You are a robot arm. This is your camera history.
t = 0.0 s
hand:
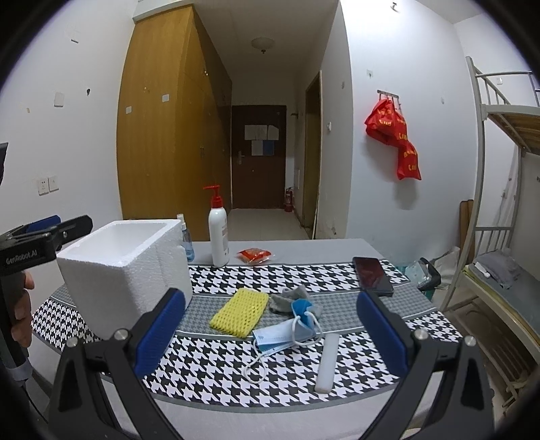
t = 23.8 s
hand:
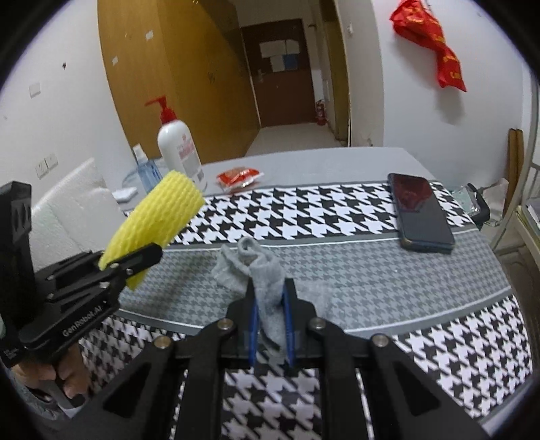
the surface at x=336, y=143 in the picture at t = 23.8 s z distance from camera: 2442 millimeters
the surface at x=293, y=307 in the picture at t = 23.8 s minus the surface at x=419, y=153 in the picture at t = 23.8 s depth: -930 millimeters
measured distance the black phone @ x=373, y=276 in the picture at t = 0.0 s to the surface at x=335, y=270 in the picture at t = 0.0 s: 98 millimeters
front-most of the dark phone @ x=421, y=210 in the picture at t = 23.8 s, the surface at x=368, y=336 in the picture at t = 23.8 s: the surface at x=368, y=336 in the picture at t = 23.8 s
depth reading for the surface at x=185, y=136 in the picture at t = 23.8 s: 310 millimeters
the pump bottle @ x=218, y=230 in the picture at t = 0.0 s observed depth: 477 millimeters
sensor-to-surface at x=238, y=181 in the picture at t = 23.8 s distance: 340 millimeters
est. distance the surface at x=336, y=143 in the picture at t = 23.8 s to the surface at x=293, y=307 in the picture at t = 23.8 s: 2761 millimeters
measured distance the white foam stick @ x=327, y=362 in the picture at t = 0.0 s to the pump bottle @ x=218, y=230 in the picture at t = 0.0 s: 362 millimeters
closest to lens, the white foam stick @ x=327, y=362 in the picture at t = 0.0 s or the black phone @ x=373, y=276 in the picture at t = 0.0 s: the white foam stick
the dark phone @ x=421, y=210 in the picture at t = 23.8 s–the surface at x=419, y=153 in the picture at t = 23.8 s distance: 1212 millimeters
